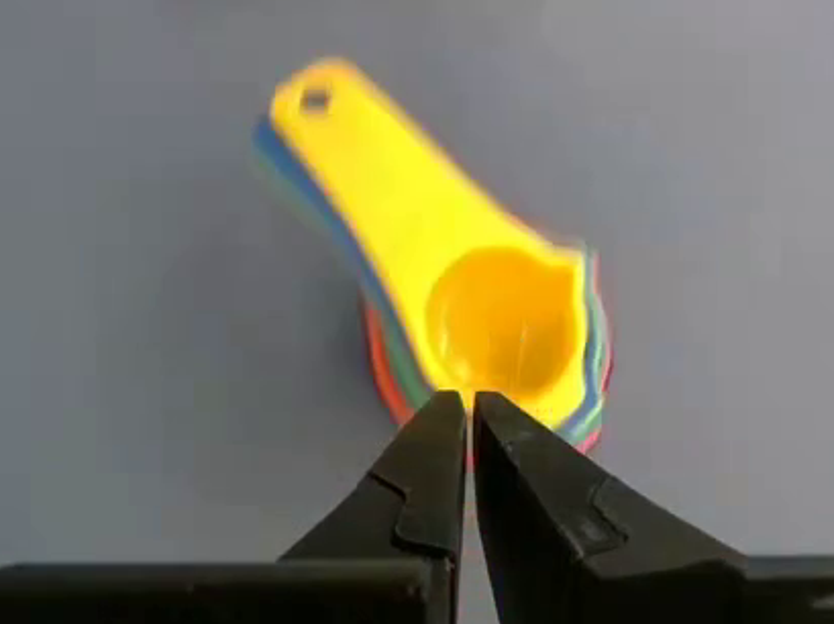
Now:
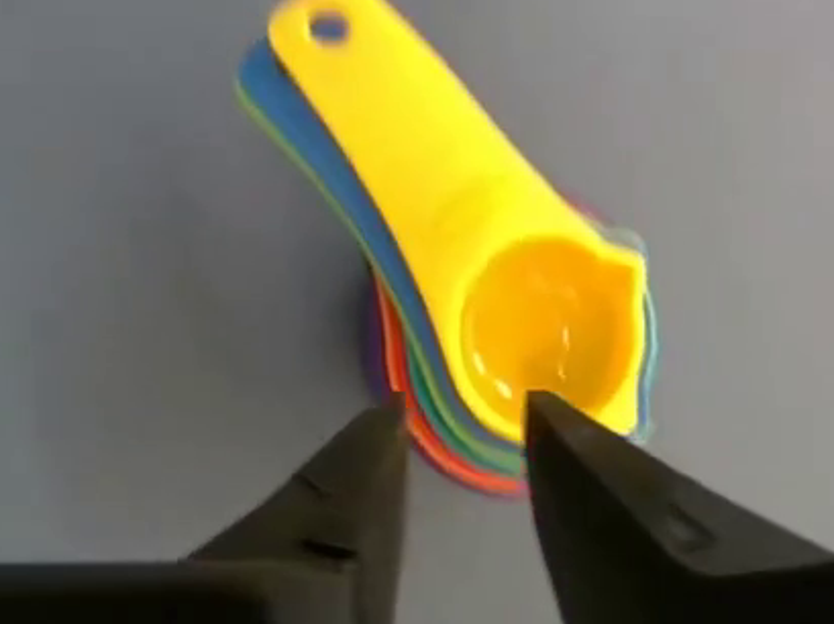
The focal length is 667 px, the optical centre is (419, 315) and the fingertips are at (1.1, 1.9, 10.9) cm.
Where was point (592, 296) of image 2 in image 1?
[539, 294]
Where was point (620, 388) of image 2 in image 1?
[568, 367]
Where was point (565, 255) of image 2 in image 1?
[514, 262]
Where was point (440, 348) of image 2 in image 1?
[409, 338]
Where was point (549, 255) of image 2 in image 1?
[500, 263]
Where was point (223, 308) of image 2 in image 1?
[253, 340]
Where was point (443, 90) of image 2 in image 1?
[406, 141]
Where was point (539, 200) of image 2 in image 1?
[488, 220]
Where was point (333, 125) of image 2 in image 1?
[319, 172]
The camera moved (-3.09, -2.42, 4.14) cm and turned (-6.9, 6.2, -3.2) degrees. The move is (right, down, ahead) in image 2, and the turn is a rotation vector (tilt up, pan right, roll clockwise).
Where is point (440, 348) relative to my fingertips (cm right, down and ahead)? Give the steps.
In image 1: (409, 338)
Lens distortion: small
With the camera's turn undone = (409, 338) rotated by (6.9, -6.2, 3.2) degrees = (337, 255)
Shift in x = 337 - 440 = -103 px
Pixels from centre = 337 - 419 = -82 px
Depth = (focal length × move right - pixels from centre × move ahead) / shift = (667 × (-3.09) - (-82) × 4.14) / (-103) = (-2061.03 - (-339.48)) / (-103) = -1721.55 / (-103) = 16.7 cm
Right of the camera = (x - centre x) × depth / focal length = (440 - 419) × 16.7 / 667 = 0.5 cm
Down from the camera = (y - centre y) × depth / focal length = (348 - 315) × 16.7 / 667 = 0.8 cm
Offset = (right, down, depth) - fingertips = (0.5, 0.8, 16.7) - (1.1, 1.9, 10.9) = (-0.6, -1.1, 5.8) cm
Would closing now pinch that exact spot? no
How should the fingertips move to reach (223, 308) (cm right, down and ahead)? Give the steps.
In image 1: (253, 340)
Lens distortion: small
With the camera's turn undone = (253, 340) rotated by (6.9, -6.2, 3.2) degrees = (174, 247)
Shift in y = 247 - 308 = -61 px
Pixels from centre = 247 - 315 = -68 px
Depth = (focal length × move down - pixels from centre × move ahead) / shift = (667 × (-2.42) - (-68) × 4.14) / (-61) = (-1614.14 - (-281.52)) / (-61) = -1332.62 / (-61) = 21.8 cm
Right of the camera = (x - centre x) × depth / focal length = (223 - 419) × 21.8 / 667 = -6.4 cm
Down from the camera = (y - centre y) × depth / focal length = (308 - 315) × 21.8 / 667 = -0.2 cm
Offset = (right, down, depth) - fingertips = (-6.4, -0.2, 21.8) - (1.1, 1.9, 10.9) = (-7.5, -2.1, 10.9) cm
Would closing now pinch that exact spot? no
